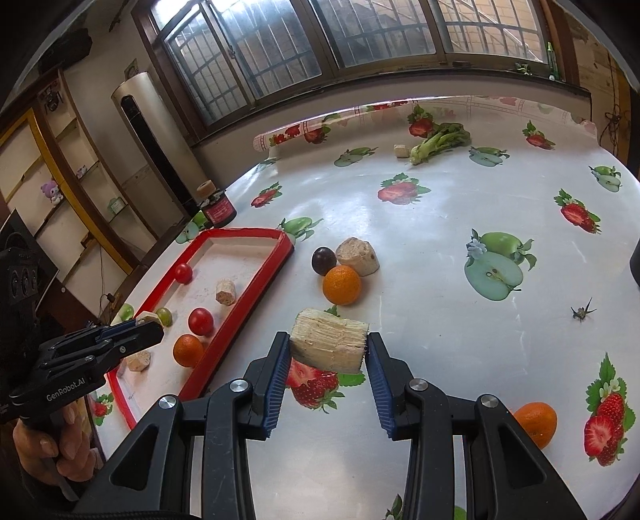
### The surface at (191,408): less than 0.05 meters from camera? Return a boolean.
False

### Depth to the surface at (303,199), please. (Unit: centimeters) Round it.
Roughly 40 centimeters

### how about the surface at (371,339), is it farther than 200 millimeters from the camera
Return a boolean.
False

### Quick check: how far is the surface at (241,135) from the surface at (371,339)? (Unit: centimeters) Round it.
Roughly 188 centimeters

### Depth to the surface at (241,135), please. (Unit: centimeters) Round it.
Roughly 152 centimeters

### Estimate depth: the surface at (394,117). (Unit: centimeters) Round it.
Roughly 46 centimeters

